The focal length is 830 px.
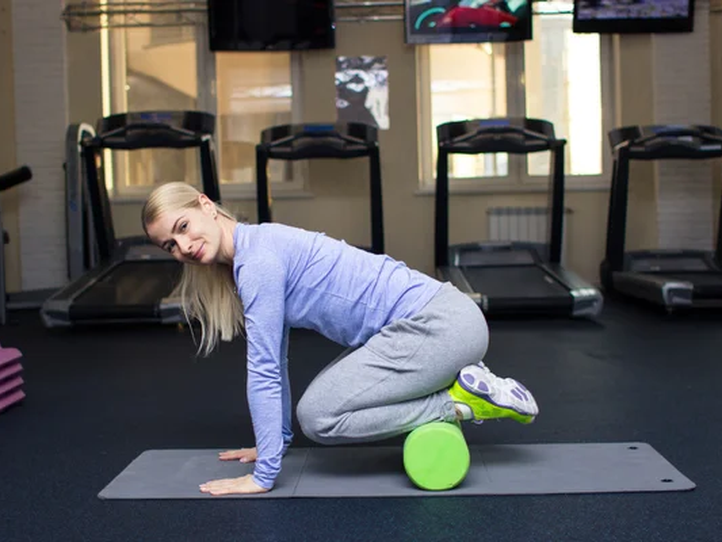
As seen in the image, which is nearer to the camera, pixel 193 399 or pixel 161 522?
pixel 161 522

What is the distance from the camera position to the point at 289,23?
6.49 m

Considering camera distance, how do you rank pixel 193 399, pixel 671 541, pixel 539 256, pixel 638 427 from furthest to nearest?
pixel 539 256 > pixel 193 399 > pixel 638 427 > pixel 671 541

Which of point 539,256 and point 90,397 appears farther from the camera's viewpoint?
point 539,256

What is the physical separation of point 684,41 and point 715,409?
480cm

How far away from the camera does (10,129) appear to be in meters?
6.83

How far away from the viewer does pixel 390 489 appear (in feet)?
6.32

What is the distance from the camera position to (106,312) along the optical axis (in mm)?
4959

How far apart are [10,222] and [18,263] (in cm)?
35

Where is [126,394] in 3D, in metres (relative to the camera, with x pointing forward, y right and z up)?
(3.20, -0.91, -0.48)

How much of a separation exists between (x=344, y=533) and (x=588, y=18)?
226 inches

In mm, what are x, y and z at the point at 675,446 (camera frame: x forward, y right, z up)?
(2306, 871, -486)

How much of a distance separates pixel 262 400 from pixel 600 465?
34.5 inches

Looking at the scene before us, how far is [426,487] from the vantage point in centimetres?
191

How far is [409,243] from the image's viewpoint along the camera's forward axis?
6.87 metres

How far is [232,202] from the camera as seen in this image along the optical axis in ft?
22.5

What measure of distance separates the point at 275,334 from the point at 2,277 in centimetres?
409

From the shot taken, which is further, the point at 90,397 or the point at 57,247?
the point at 57,247

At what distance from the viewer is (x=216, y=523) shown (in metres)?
1.74

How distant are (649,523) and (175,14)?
6243mm

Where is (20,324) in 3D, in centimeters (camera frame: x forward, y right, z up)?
(549, -227, -36)

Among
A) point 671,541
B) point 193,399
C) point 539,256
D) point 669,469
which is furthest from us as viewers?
point 539,256

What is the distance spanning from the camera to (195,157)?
23.2 feet
